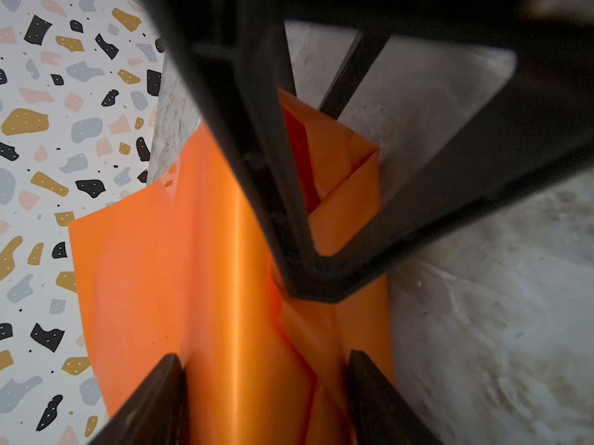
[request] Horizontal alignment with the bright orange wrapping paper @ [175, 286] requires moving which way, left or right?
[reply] Left
